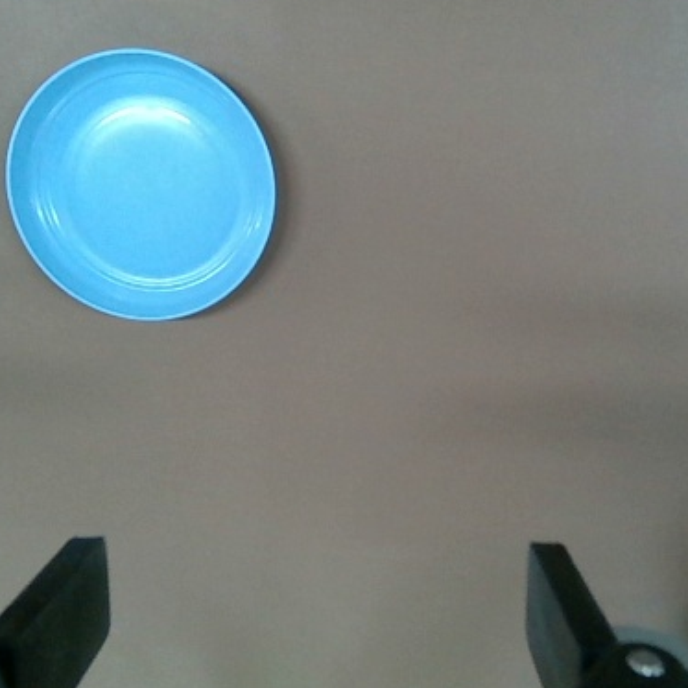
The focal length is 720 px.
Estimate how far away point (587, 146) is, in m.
0.535
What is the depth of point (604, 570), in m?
0.620
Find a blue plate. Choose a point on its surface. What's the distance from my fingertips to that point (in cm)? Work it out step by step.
Where the fingertips would meet: pixel (324, 559), depth ≈ 16.4 cm
Blue plate: pixel (139, 166), depth ≈ 53.5 cm
Ahead = object depth − fingertip depth = 53.5 − 16.4 = 37.1 cm
Right of the fingertips ≈ -16.4 cm
Down from the fingertips ≈ -16.0 cm
Straight-line distance = √(ahead² + right² + down²) = √(37.1² + (-16.4)² + (-16.0)²) = 43.6 cm
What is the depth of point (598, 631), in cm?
11.5
